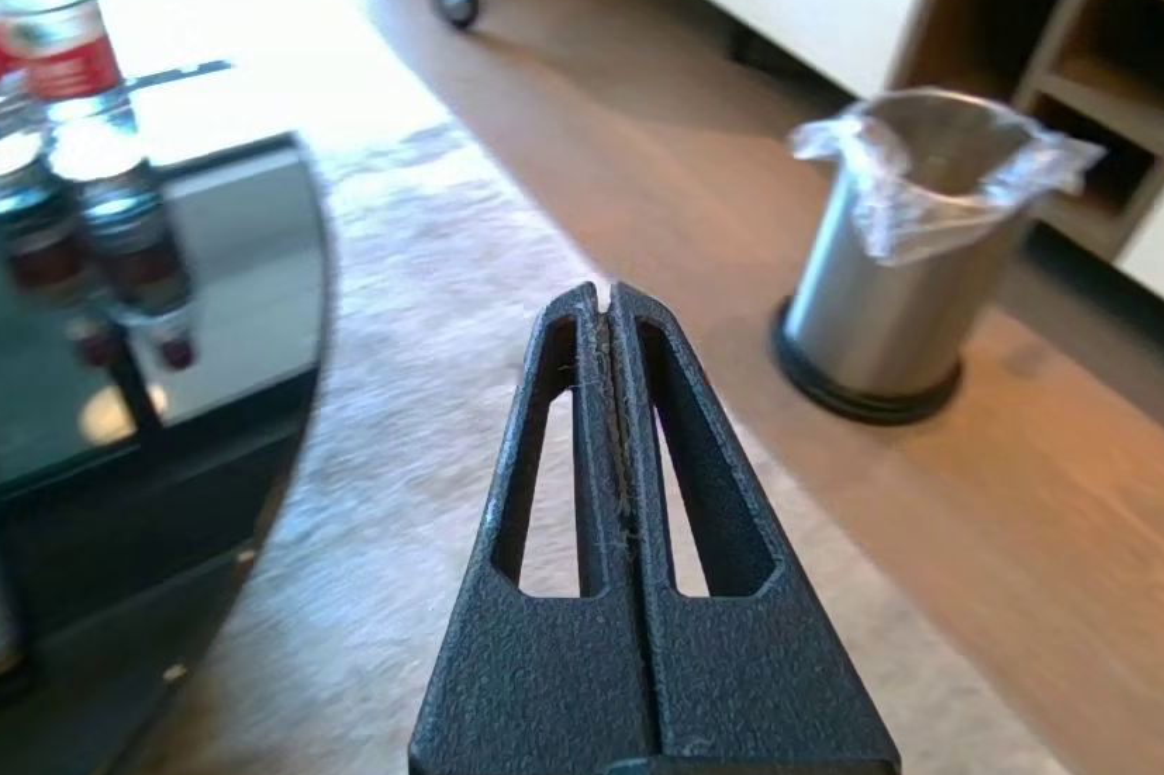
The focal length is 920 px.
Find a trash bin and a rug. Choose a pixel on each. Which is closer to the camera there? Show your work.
Trash bin: at (952, 163), depth ≈ 99.3 cm
Rug: at (276, 747), depth ≈ 78.8 cm
Depths: 78.8 < 99.3
Closer: rug
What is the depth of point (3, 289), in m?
0.534
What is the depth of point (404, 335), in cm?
112.2
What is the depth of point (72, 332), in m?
0.511
